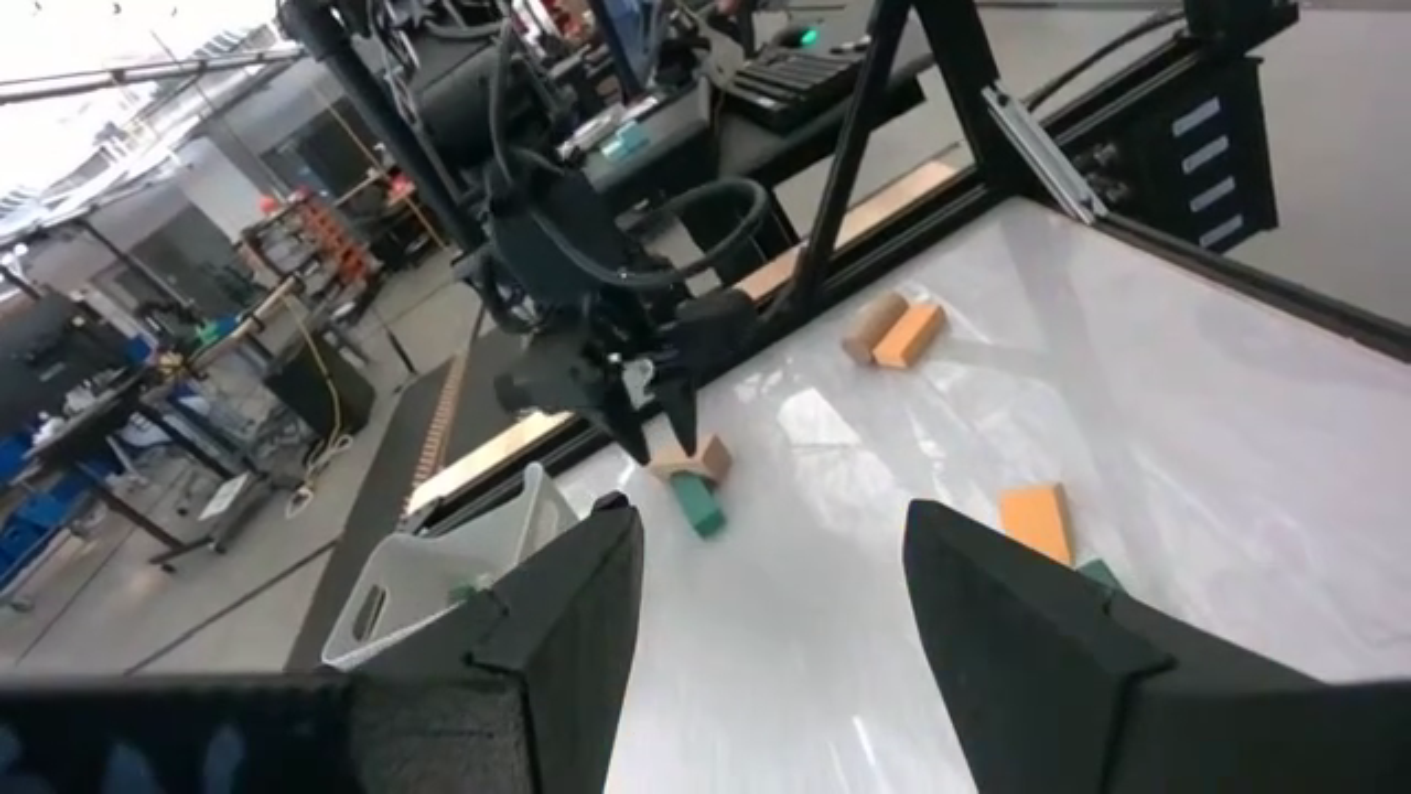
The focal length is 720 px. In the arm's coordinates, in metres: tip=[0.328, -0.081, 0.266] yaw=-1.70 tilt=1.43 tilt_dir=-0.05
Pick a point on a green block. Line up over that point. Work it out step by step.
Green block: at (704, 512)
Spot straight below the gripper: below the picture
Gap right in the picture ≈ -0.143 m
Gap up in the picture ≈ 0.341 m
Picture right, in the arm's axes = (cos(yaw), sin(yaw)) = (cos(-1.70), sin(-1.70)) = (-0.129, -0.992)
Picture up, in the arm's axes = (-sin(yaw), cos(yaw)) = (0.992, -0.129)
Move = gap right * picture right + gap up * picture up = -0.143 * (-0.129, -0.992) + 0.341 * (0.992, -0.129) = (0.357, 0.098) m
New position = tip + move = (0.328, -0.081) + (0.357, 0.098) = (0.685, 0.017) m
Distance to move = sqrt(0.357^2 + 0.098^2) = 0.370 m
Lined up before moving (within 0.02 m)? 0.370 >= 0.02, so no
